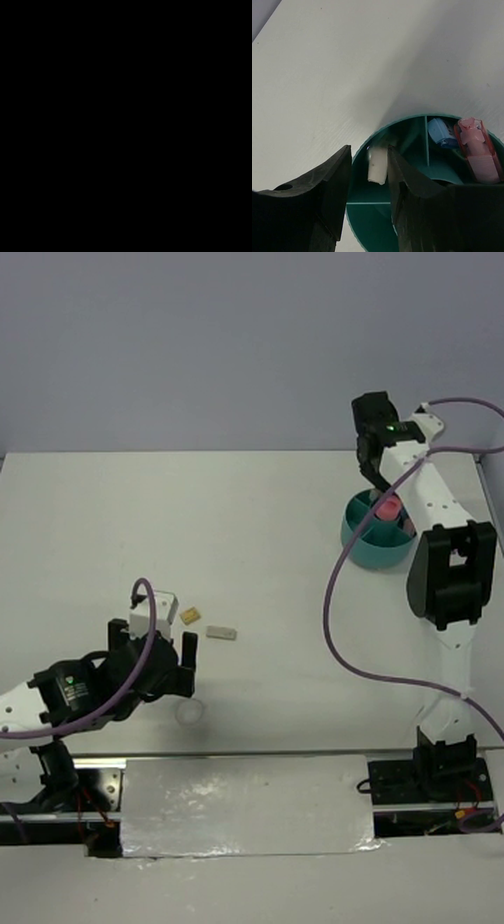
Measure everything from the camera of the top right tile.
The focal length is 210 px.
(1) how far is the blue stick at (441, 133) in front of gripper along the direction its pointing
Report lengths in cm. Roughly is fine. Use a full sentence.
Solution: Along the tool axis, the blue stick at (441, 133) sits beyond the tool tip by 2 cm.
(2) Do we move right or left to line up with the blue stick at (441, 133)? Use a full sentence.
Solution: Relative to the gripper, the blue stick at (441, 133) is on the right.
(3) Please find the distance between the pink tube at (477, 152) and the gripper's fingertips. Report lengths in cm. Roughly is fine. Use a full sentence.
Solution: Measured from the fingertips, the pink tube at (477, 152) is 9 cm away.
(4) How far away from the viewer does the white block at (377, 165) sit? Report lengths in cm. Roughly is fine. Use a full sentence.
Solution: The distance between the lens and the white block at (377, 165) is 18 cm.
